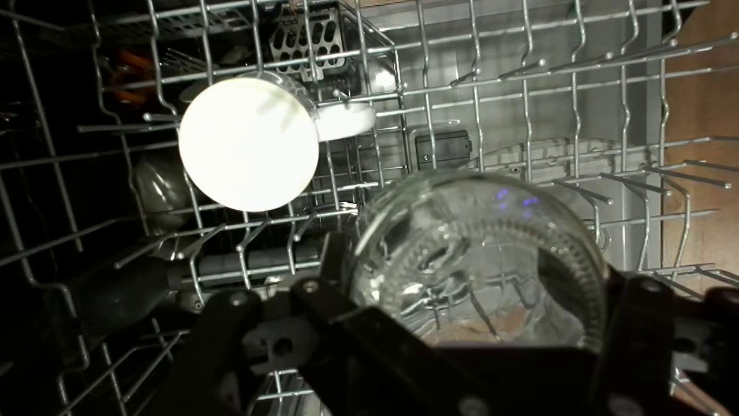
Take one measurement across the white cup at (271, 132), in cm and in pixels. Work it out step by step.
True span: about 7.4 cm
Edges: (222, 80), (312, 176)
Span in the image = sqrt((312 - 222)^2 + (176 - 80)^2) = 132 px
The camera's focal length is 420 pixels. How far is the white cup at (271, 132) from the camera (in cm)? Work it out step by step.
Distance = focal length * true span / span in the image = 420 * 7.4 / 132 = 23.5 cm
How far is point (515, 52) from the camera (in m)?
0.710
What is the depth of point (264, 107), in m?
0.245
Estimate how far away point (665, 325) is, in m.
0.095
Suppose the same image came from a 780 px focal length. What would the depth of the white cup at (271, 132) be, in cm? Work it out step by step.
Distance = focal length * true span / span in the image = 780 * 7.4 / 132 = 43.7 cm
